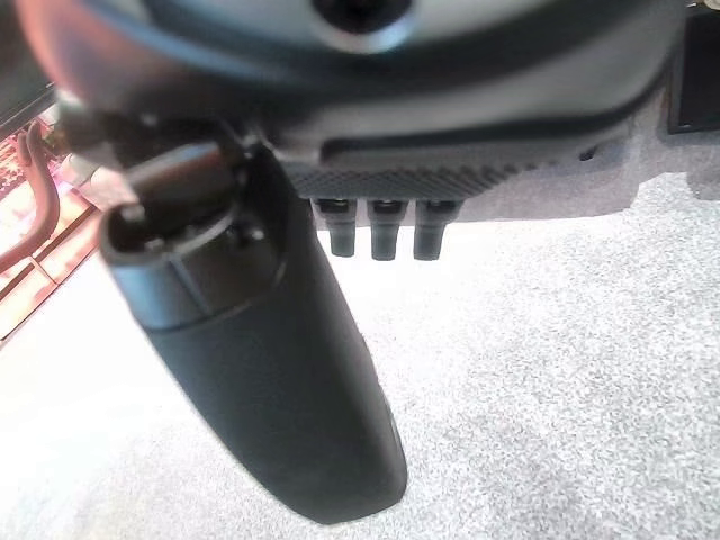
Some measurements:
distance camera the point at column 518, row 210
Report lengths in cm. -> 65.0 centimetres
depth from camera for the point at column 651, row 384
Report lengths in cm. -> 37.4 centimetres
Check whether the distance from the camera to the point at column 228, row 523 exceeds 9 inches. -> Yes
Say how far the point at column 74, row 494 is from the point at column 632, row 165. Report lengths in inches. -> 54.8 inches
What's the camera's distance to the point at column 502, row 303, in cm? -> 54.3 centimetres
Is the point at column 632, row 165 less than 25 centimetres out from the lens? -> No
